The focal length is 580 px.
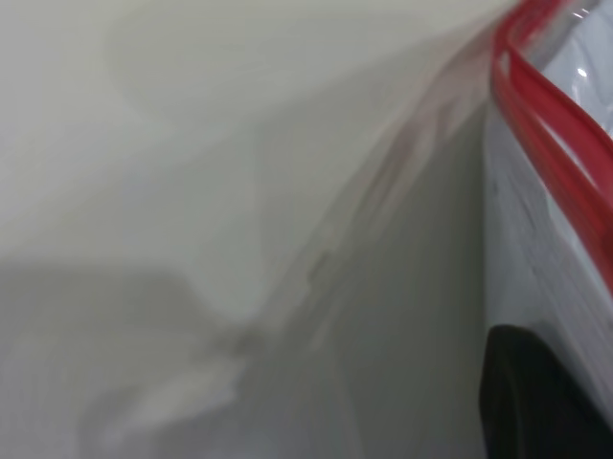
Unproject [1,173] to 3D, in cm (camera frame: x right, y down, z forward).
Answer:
(-7.0, -1.4, 13.4)

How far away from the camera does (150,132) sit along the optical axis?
0.154 metres

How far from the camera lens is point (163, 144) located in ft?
0.509

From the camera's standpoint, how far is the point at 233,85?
169 mm

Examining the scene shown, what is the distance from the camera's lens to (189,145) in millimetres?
159

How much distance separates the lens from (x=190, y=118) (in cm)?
16.1

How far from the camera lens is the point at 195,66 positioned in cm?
16.4

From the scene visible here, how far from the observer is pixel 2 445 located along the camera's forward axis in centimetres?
12.5

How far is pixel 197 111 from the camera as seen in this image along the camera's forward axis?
0.162 m

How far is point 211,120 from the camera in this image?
0.164 meters
